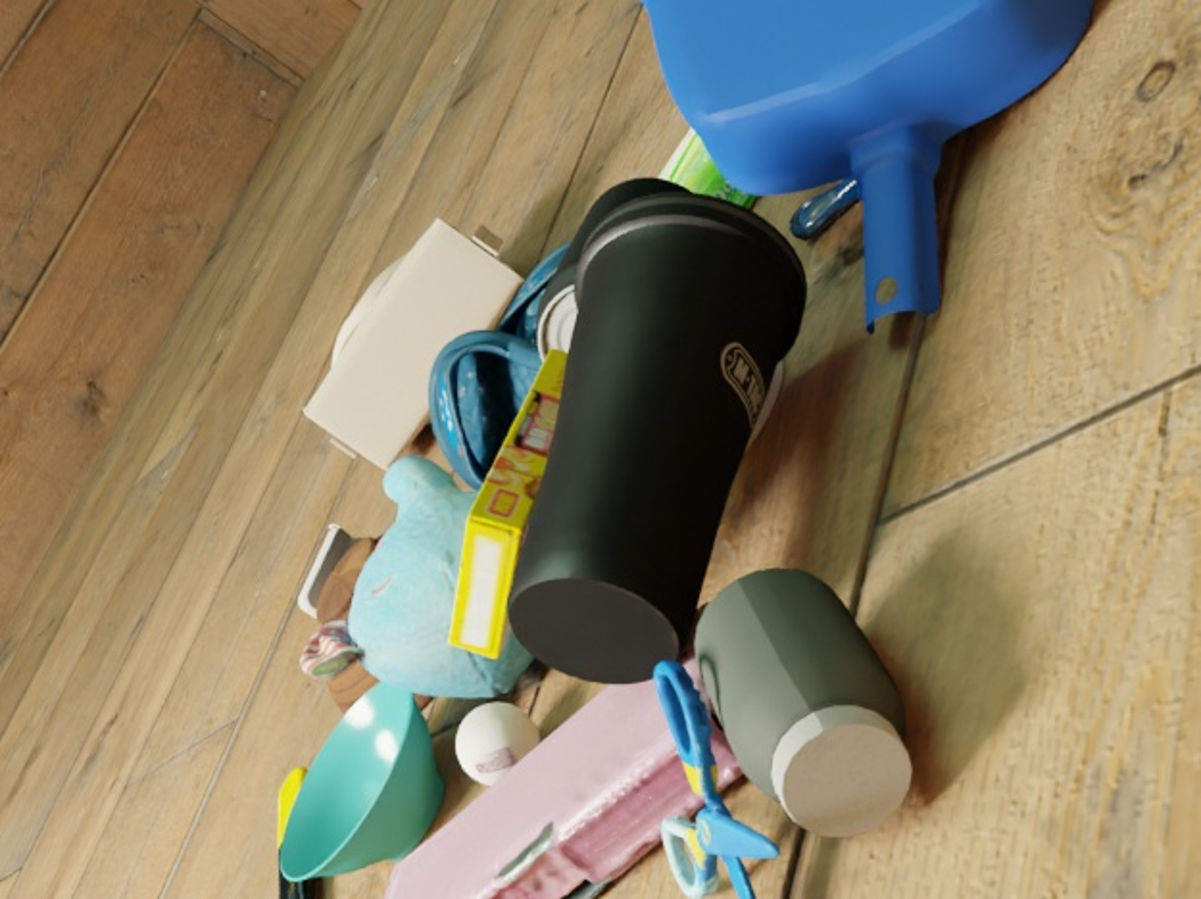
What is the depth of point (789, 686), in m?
0.58
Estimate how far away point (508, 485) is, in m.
0.81
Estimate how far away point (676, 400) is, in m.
0.70
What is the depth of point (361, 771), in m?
0.91
